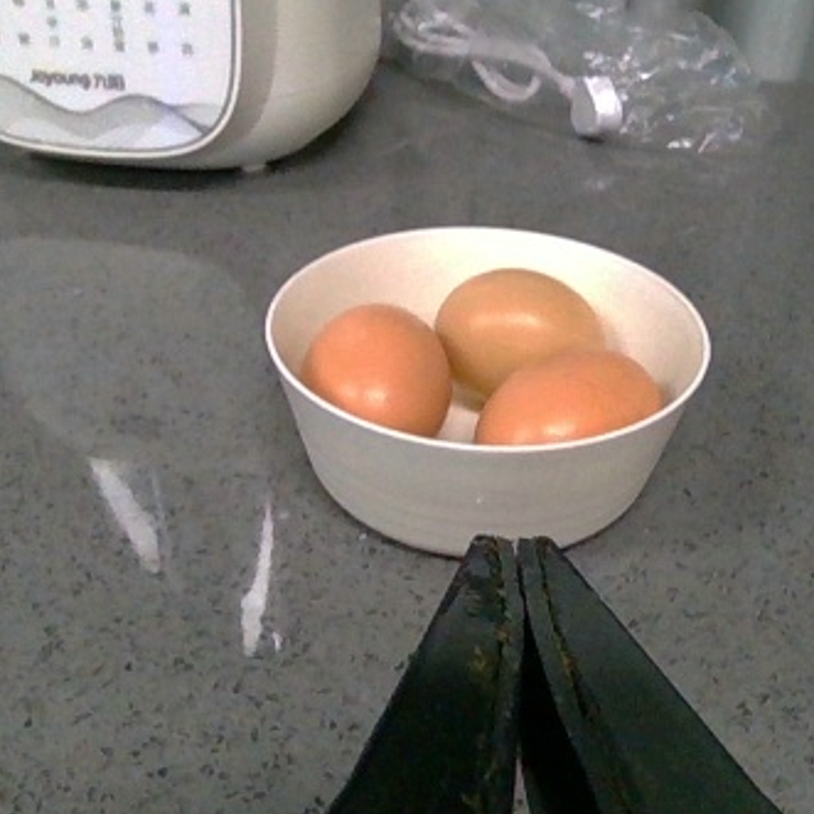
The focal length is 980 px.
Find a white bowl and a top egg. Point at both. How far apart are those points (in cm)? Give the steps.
White bowl: pixel (434, 493), depth ≈ 23.0 cm
Top egg: pixel (502, 320), depth ≈ 28.2 cm
Offset across the image ≈ 4.7 cm
Depth offset = 28.2 - 23.0 = 5.2 cm
Total distance = √(offset across the image² + depth offset²) = √(4.7² + 5.2²) = 7.0 cm
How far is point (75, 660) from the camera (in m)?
0.222
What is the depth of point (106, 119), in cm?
43.1
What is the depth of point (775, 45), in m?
0.657
